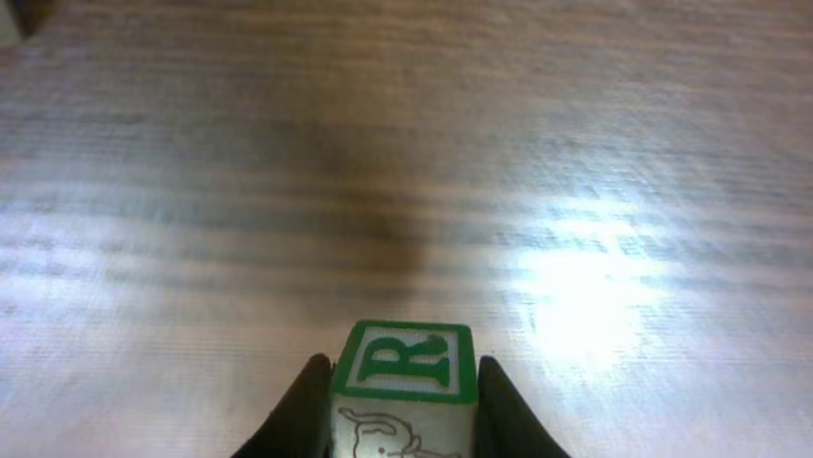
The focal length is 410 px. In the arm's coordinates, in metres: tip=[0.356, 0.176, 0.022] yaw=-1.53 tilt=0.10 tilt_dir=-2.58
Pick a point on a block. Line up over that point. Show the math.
Block: at (405, 363)
Spot straight below the gripper: (397, 296)
Error right in the picture ≈ 0.000 m
Error up in the picture ≈ 0.012 m (measured parallel to the ground, though from here the point appears below the landing spot)
Picture right, in the arm's axes = (cos(yaw), sin(yaw)) = (cos(-1.53), sin(-1.53)) = (0.041, -0.999)
Picture up, in the arm's axes = (-sin(yaw), cos(yaw)) = (0.999, 0.041)
Move = error right × picture right + error up × picture up = 0.000 × (0.041, -0.999) + 0.012 × (0.999, 0.041) = (0.012, 0.000) m
Goal = tip + move = (0.356, 0.176) + (0.012, 0.000) = (0.368, 0.176) m
Length of the move = √(0.012² + 0.000²) = 0.012 m
Lined up before moving (within 0.02 m)? 0.012 < 0.02, so yes
